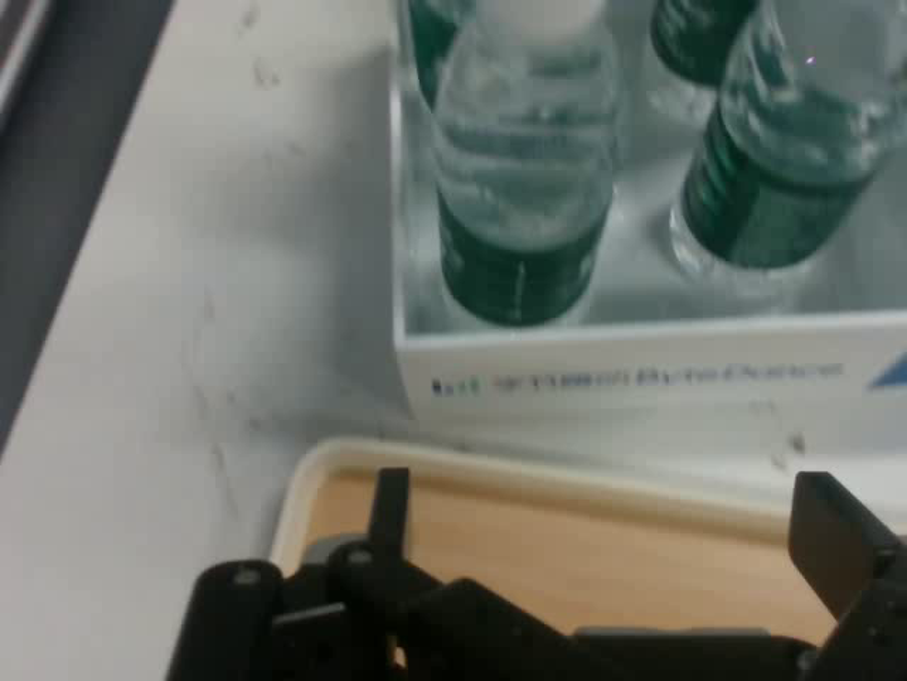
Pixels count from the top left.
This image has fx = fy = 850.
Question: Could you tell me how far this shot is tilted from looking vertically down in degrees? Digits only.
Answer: 22

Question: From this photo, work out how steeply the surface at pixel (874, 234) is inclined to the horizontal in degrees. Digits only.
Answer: 3

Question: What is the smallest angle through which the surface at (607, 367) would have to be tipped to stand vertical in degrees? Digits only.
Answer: 2

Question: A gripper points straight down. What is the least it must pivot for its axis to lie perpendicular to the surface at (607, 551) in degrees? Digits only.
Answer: 2

